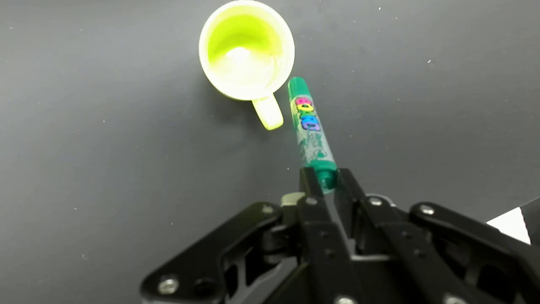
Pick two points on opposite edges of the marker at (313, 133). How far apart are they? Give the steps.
Physical span ≈ 1.7 cm
Edges: (297, 139), (322, 131)
Apparent span = √((322 - 297)² + (139 - 131)²) = 26 px
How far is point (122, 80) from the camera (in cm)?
35.6
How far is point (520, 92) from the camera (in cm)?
43.6
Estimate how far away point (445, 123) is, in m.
0.43
